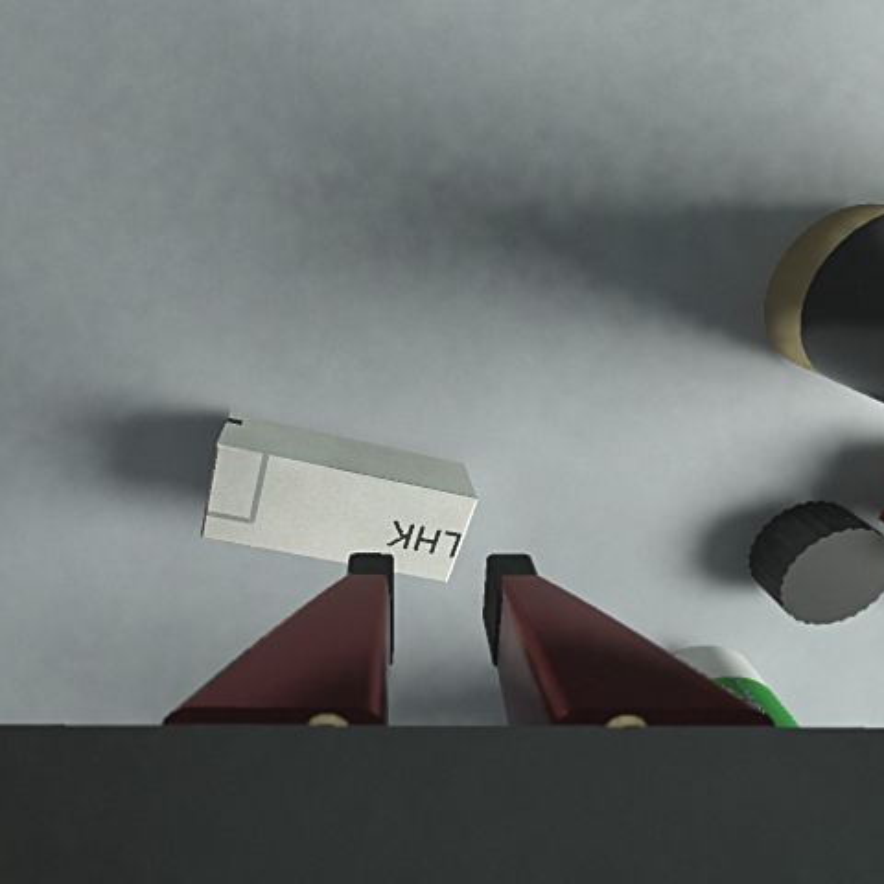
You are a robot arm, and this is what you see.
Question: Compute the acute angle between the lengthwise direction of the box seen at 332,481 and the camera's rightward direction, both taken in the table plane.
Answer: 17°

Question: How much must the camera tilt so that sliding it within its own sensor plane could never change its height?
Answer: 26°

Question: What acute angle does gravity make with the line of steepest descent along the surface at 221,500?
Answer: 90°

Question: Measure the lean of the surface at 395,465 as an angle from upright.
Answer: 0°

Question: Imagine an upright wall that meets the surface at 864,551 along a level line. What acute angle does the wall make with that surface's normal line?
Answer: 0°

